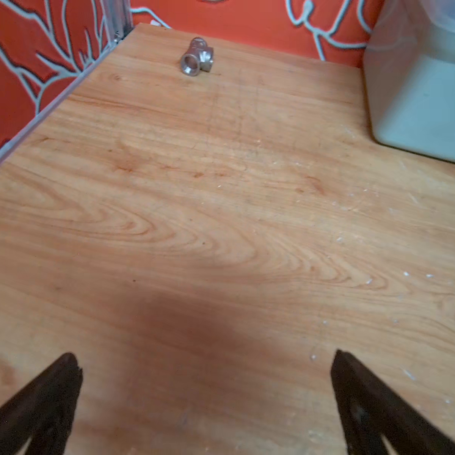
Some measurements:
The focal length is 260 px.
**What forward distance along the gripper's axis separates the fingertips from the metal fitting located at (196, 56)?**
312 millimetres.

